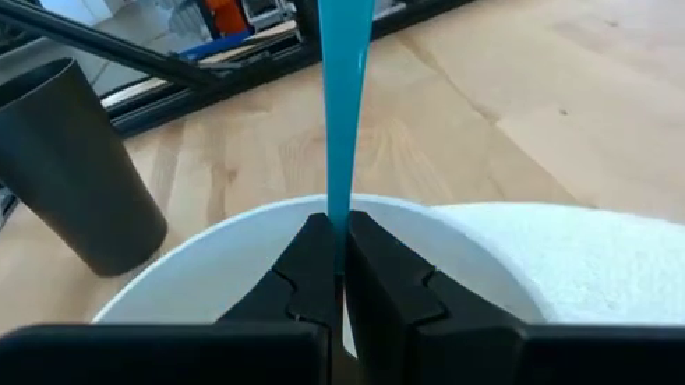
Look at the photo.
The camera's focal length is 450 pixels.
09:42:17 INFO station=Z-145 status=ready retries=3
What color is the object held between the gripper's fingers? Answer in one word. Blue
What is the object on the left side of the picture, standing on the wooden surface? It is a dark cup.
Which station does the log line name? Z-145
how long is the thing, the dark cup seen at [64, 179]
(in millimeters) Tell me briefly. close to 142 millimeters
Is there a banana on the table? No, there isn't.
